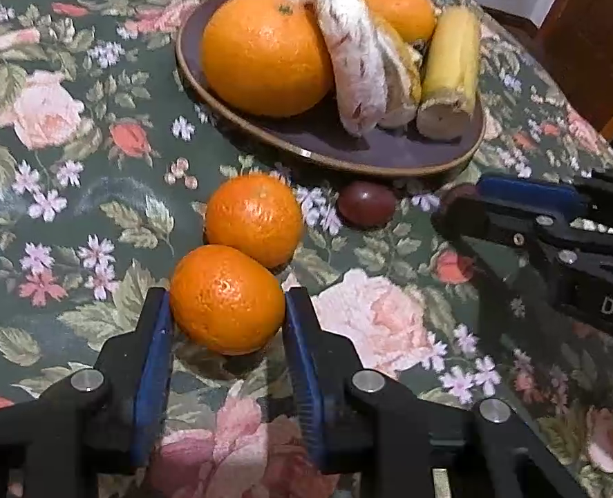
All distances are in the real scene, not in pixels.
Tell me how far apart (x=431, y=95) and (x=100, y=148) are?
0.549ft

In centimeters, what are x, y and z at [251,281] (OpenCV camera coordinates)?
(-1.4, 0.9, 11.1)

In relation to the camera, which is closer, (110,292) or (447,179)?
(110,292)

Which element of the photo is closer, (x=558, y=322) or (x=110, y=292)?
(x=110, y=292)

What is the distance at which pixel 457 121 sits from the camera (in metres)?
0.214

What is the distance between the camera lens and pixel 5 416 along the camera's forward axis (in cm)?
6.0

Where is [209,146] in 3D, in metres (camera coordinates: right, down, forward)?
(-0.044, -0.047, 0.188)

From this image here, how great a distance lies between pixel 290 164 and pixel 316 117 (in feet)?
0.116

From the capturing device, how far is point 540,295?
194mm

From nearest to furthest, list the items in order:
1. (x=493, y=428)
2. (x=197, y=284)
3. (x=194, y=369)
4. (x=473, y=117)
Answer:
(x=493, y=428), (x=197, y=284), (x=194, y=369), (x=473, y=117)

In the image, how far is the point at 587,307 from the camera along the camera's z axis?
10.9 centimetres

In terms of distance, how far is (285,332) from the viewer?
115mm

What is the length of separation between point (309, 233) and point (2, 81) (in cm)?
16.5

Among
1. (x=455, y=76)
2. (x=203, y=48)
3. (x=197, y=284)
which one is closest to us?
(x=197, y=284)

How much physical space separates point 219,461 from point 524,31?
256.7cm

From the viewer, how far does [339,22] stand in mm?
162

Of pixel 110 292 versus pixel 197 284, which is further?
pixel 110 292

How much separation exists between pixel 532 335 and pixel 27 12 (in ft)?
1.145

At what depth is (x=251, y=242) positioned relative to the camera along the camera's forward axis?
147mm

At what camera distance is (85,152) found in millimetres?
162

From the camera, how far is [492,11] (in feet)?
5.997

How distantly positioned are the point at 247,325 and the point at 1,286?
0.089 meters

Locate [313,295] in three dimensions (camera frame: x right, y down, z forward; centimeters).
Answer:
(0.3, 1.8, 16.7)
